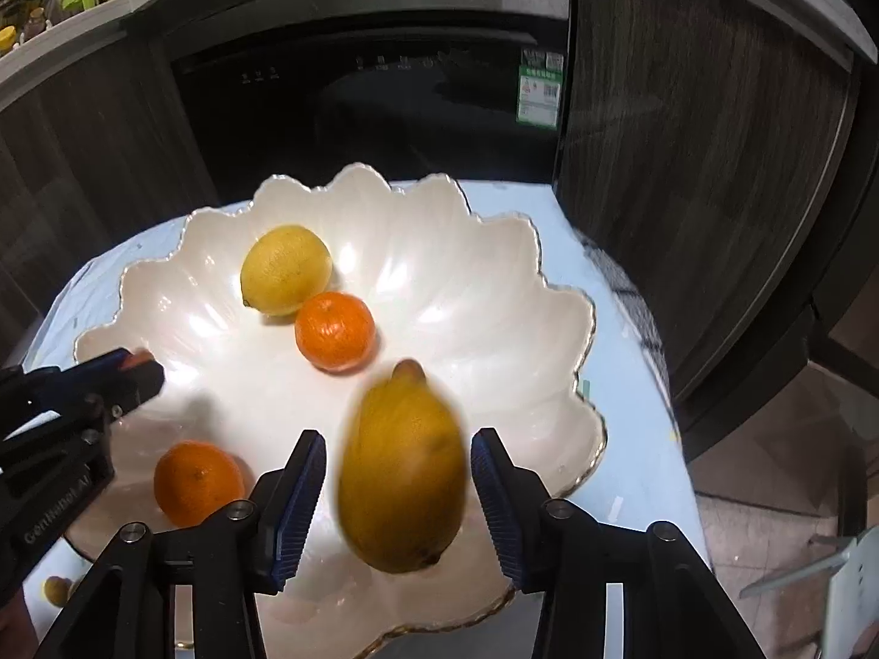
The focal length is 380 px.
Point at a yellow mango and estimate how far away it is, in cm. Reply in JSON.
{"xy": [400, 468], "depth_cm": 9.1}
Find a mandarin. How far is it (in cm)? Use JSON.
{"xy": [334, 331], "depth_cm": 19.3}
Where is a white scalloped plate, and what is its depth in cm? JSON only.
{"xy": [482, 284], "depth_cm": 20.4}
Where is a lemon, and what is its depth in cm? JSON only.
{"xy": [285, 270], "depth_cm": 20.9}
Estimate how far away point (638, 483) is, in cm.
15.5
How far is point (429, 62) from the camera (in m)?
0.312
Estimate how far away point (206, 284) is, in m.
0.236
